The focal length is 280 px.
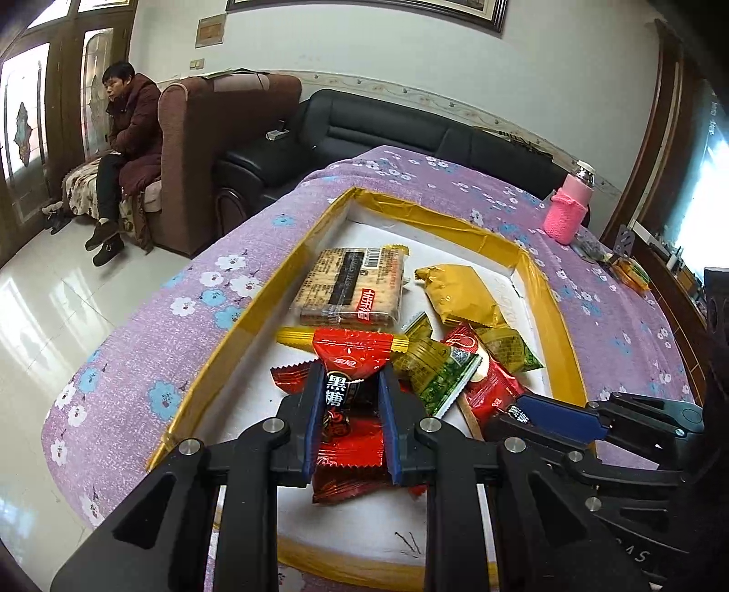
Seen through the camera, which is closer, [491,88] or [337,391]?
[337,391]

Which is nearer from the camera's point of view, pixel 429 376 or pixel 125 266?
pixel 429 376

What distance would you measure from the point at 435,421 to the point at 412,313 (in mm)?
151

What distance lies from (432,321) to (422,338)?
68mm

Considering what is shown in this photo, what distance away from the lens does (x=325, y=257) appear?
0.718 feet

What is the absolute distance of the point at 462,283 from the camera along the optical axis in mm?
218

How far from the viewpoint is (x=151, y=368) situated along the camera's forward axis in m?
0.134

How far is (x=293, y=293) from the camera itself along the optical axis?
195 mm

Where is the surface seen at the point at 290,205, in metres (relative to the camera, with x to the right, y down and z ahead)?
(-0.070, -0.109, 0.310)

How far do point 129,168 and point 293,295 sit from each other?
1.576 meters

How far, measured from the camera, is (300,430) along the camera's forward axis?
3.06 inches

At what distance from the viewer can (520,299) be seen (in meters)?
0.276

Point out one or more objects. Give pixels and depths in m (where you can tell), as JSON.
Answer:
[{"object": "purple flowered cloth", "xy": [136, 328], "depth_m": 0.152}, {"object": "red plum-candy packet", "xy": [348, 387], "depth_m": 0.108}, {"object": "pink knitted bottle", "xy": [570, 210], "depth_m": 0.419}, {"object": "clear cracker pack", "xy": [352, 285]}, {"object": "tray", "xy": [268, 301], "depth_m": 0.165}]

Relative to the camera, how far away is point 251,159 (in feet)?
3.624

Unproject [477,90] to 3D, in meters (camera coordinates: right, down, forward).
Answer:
(0.762, -1.257, 1.218)

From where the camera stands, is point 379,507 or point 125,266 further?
point 125,266

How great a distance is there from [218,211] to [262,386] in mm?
1387

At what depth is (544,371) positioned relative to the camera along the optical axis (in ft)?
0.644
